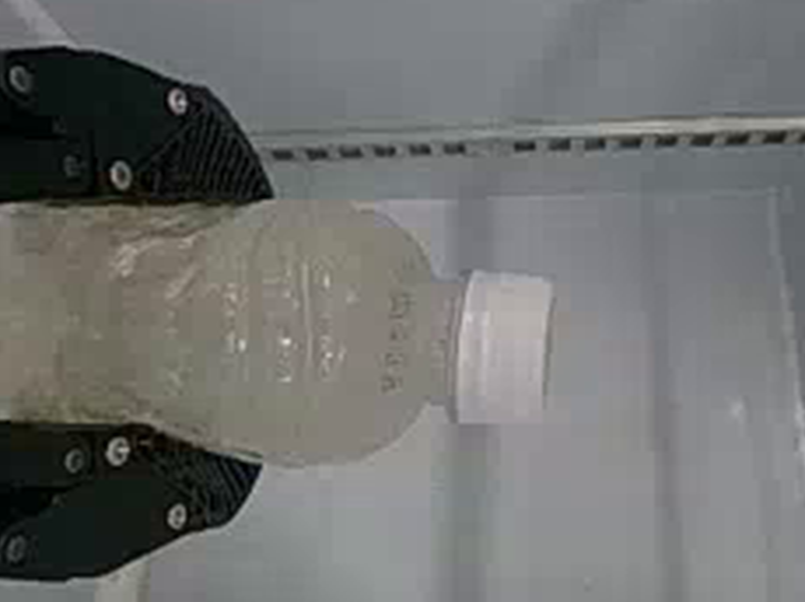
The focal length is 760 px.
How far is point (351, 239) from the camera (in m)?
0.142
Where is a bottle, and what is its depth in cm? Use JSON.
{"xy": [257, 327], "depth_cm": 13.4}
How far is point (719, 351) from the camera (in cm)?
30.9
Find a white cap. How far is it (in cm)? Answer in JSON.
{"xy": [502, 348], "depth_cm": 14.5}
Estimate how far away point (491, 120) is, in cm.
29.1
